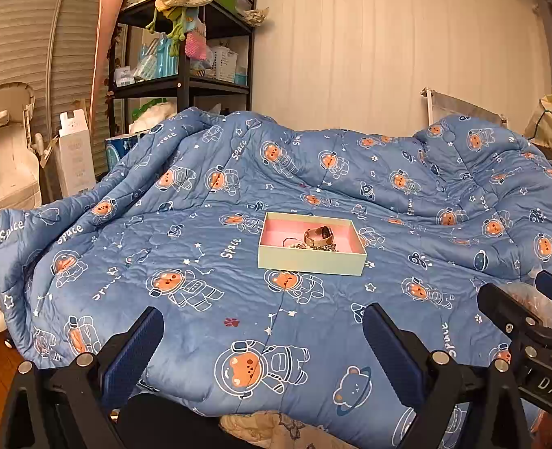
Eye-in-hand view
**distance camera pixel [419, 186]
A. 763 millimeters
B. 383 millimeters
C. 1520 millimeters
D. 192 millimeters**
A. 763 millimeters

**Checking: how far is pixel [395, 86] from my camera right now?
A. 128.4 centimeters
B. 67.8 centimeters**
A. 128.4 centimeters

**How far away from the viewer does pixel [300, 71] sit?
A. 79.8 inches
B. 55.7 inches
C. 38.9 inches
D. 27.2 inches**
B. 55.7 inches

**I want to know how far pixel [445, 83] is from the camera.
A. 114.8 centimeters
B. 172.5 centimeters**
A. 114.8 centimeters

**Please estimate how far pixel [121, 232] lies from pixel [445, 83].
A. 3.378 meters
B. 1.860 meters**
B. 1.860 meters

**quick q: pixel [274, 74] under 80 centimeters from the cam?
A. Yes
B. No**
B. No

